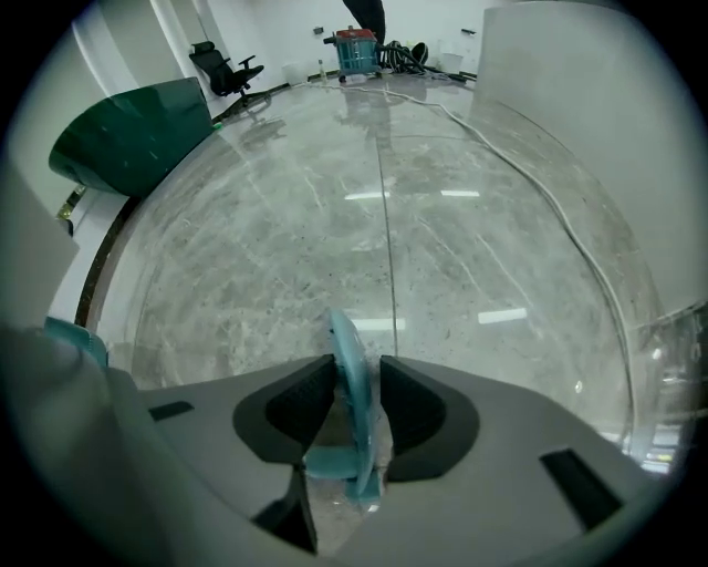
Judging from the image, how far is the spot at pixel (261, 145) from the spot at pixel (239, 150)?
A: 7.7 in
B: 4.3 in
C: 13.8 in
B
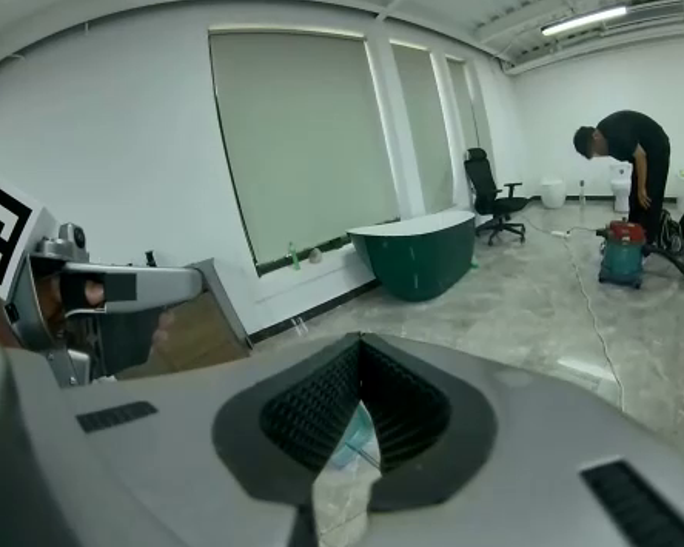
Judging from the image, how far is the spot at pixel (523, 361) from the spot at pixel (455, 255)?
A: 27.1 in
B: 39.3 in
B
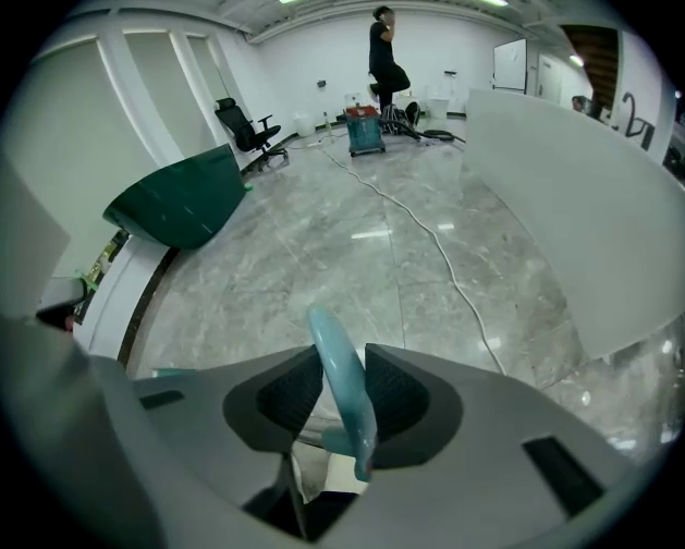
Judging from the image, how far is the spot at pixel (337, 156) from the spot at pixel (205, 329)?
A: 266.7 in
B: 72.6 in
C: 139.1 in
B
